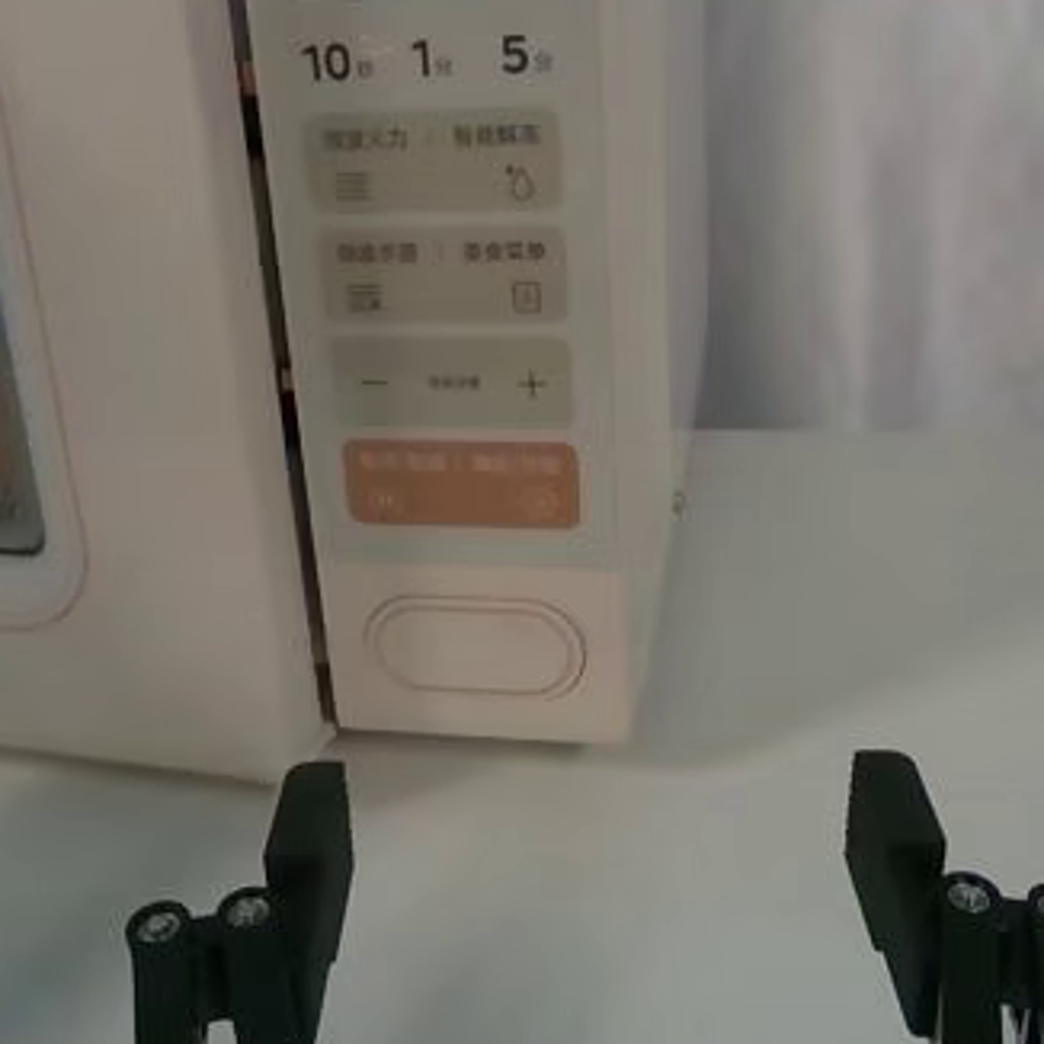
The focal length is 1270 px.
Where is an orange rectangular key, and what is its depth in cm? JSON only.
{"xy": [469, 488], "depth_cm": 30.8}
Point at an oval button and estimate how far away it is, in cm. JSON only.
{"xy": [472, 645], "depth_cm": 32.4}
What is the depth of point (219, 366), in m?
0.310
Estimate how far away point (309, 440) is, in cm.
31.1
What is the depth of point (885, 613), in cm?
41.1
